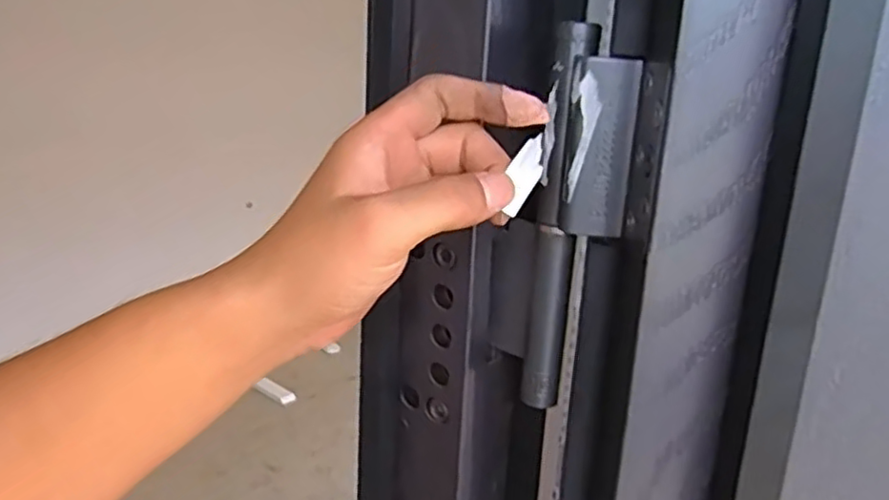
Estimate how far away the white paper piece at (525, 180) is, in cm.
31.2
